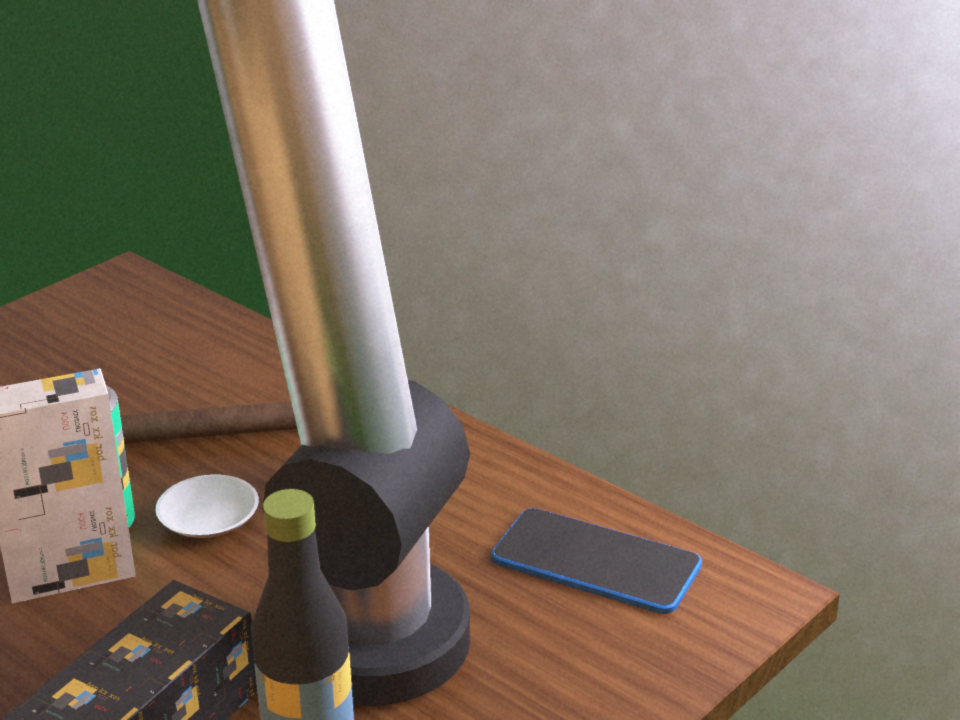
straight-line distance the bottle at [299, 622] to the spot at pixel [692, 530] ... 0.44 m
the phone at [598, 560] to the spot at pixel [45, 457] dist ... 0.43 m
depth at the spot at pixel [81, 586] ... 1.28 m
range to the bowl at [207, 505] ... 1.36 m
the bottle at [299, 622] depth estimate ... 1.00 m
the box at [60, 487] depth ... 1.23 m
